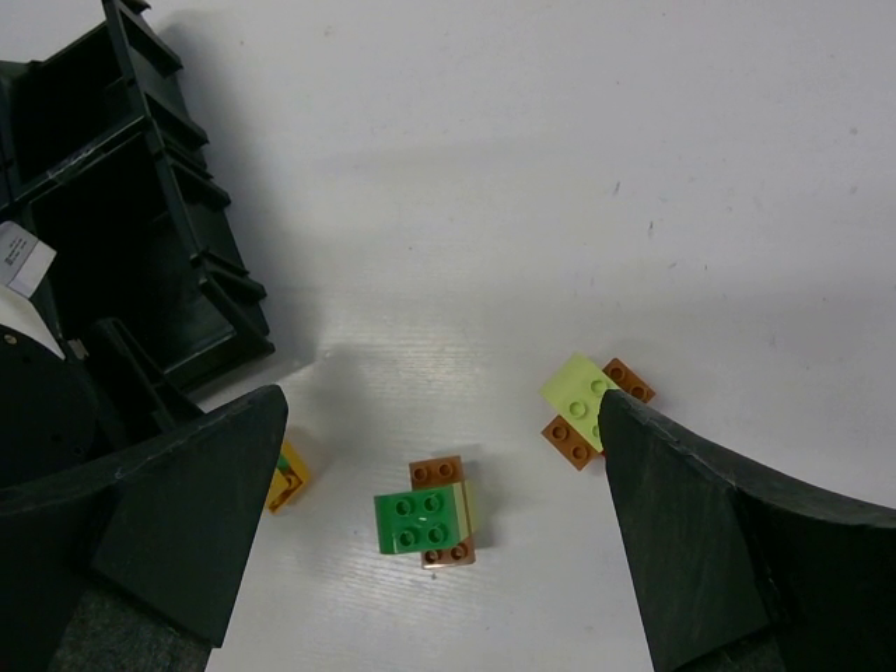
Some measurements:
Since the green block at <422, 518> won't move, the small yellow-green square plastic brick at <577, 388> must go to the left in the image to meet it.
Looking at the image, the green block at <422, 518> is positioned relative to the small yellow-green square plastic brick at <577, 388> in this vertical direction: down.
